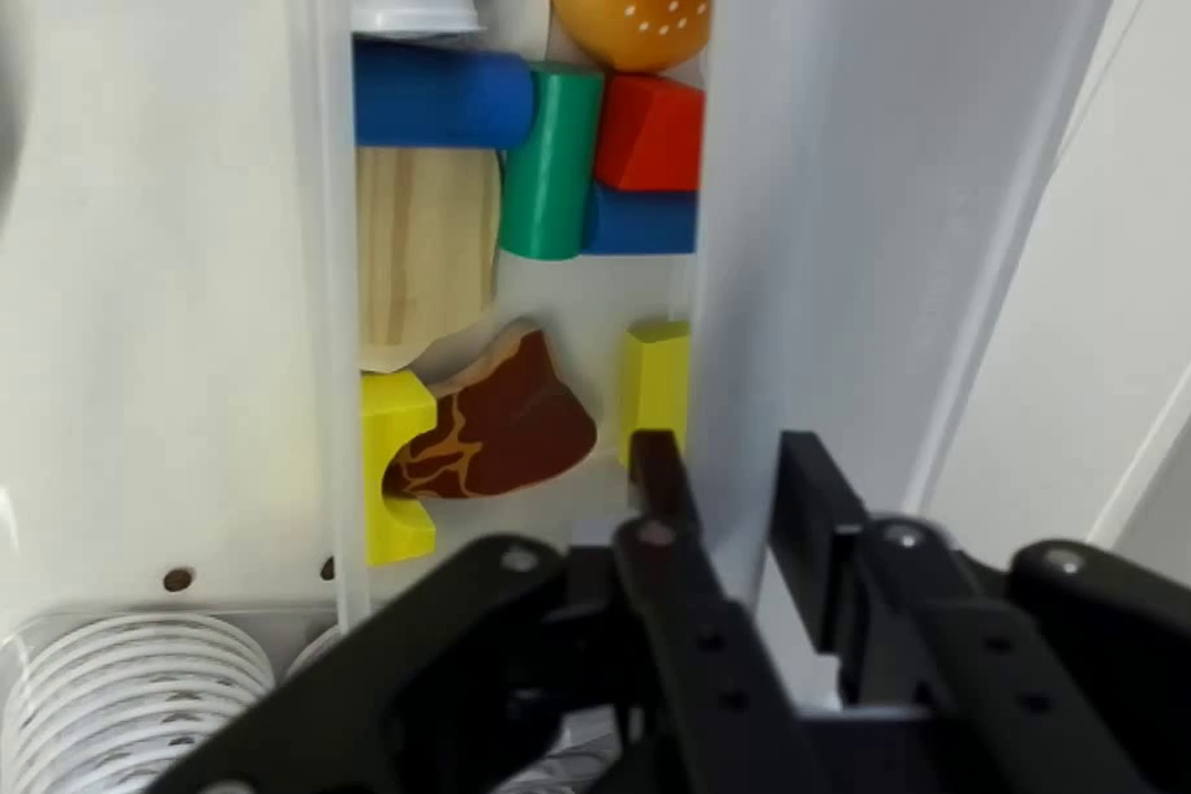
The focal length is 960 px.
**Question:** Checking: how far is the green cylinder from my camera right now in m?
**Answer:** 0.302

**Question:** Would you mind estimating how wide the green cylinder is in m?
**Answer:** 0.027

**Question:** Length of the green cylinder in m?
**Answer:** 0.063

